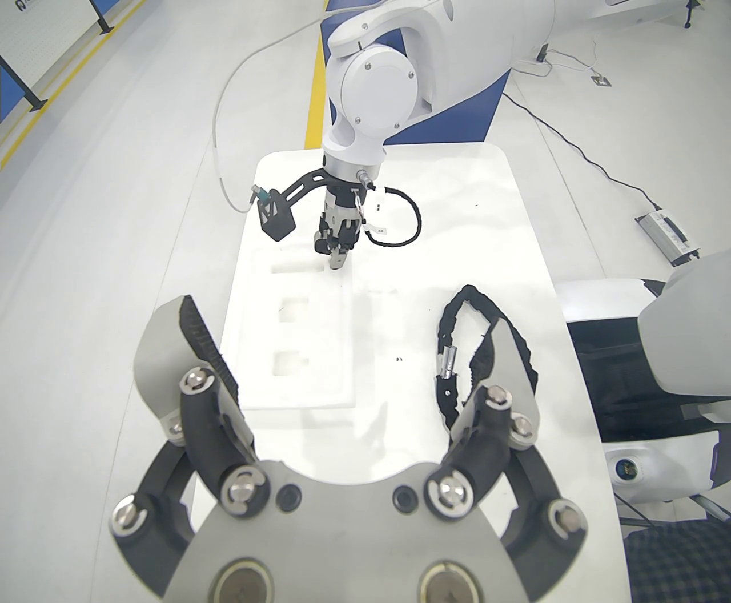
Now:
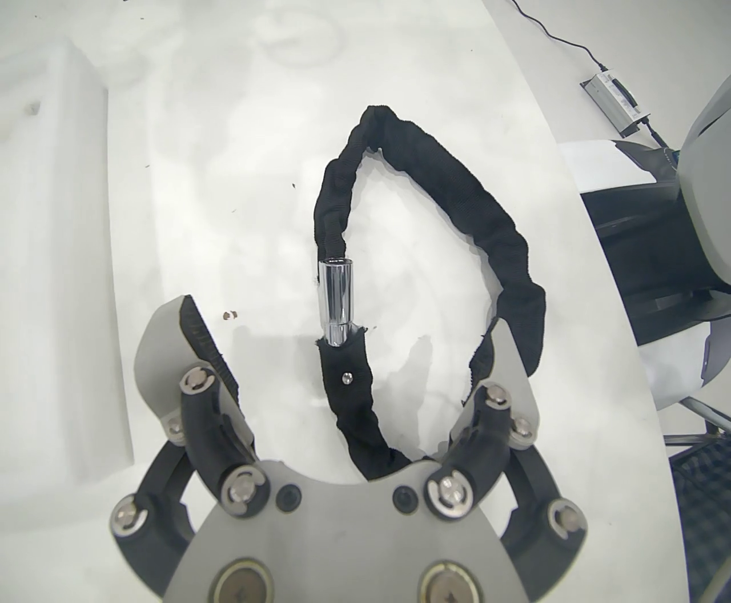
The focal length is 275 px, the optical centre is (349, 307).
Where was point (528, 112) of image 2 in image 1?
[545, 288]
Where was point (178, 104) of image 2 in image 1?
[383, 267]
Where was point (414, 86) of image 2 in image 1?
[487, 271]
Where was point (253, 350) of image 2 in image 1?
[410, 375]
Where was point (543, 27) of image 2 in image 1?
[604, 171]
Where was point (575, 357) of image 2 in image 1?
[553, 407]
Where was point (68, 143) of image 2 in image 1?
[346, 280]
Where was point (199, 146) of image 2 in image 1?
[392, 287]
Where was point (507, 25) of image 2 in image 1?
[572, 170]
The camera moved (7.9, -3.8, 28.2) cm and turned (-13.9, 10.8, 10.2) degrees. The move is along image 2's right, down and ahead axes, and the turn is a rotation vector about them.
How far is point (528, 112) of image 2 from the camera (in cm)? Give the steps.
Match in image 1: (545, 288)
Lens distortion: too large to triangulate
Depth by eye ≈ 22.7 cm
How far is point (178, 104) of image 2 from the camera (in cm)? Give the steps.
Match in image 1: (383, 267)
Lens distortion: too large to triangulate
Depth by eye ≈ 20.7 cm
